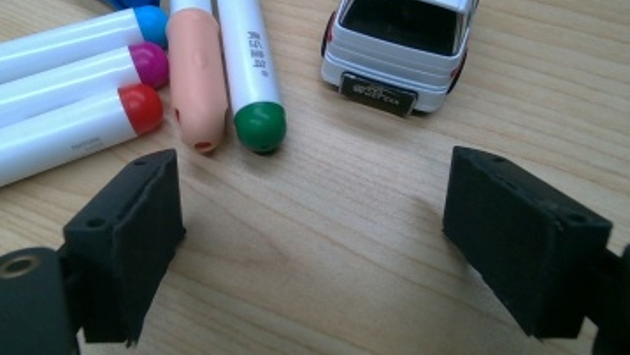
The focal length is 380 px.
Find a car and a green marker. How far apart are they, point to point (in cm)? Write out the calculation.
Car: pixel (395, 39), depth ≈ 10.7 cm
Green marker: pixel (258, 111), depth ≈ 10.4 cm
Offset across the image ≈ 4.4 cm
Depth offset = 10.7 − 10.4 = 0.3 cm
Total distance = √(offset across the image² + depth offset²) = √(4.4² + 0.3²) = 4.4 cm
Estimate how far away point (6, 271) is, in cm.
5.6
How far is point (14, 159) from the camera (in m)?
0.10
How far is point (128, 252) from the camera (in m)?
0.06
